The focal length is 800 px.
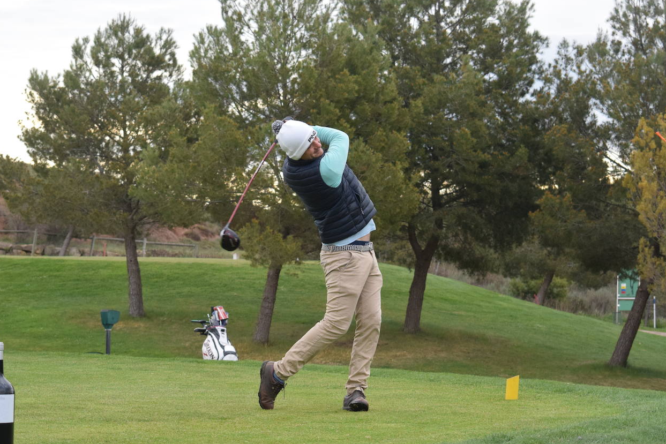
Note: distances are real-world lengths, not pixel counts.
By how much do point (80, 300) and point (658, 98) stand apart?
20.7 metres

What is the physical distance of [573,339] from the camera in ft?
97.7

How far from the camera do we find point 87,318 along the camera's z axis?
26.5 meters

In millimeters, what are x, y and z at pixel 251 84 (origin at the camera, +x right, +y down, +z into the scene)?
(-2094, -3503, 20383)

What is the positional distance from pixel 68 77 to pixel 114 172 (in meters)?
3.37

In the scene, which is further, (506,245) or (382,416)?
(506,245)

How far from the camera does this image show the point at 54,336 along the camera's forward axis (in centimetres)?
2432

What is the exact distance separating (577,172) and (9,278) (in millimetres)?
22329

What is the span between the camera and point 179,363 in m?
11.1

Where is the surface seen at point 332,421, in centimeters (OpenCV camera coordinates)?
(0, 124, 500)

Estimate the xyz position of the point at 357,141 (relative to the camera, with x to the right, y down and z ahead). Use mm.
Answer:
(577, -1926, 19170)

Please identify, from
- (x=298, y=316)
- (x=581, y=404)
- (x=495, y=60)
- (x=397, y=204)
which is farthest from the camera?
(x=298, y=316)

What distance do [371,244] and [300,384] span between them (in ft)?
8.84

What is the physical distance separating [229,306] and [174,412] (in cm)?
2391

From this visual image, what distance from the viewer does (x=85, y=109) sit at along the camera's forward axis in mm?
25774

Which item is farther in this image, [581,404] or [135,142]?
[135,142]

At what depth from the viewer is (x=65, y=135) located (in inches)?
1027

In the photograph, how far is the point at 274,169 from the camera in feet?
63.9

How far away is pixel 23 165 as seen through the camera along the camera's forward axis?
26267mm

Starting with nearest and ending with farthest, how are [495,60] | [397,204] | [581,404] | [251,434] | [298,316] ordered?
[251,434], [581,404], [397,204], [495,60], [298,316]

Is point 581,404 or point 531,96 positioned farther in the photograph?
point 531,96

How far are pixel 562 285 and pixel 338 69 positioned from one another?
113 feet

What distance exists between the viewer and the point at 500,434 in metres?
4.43
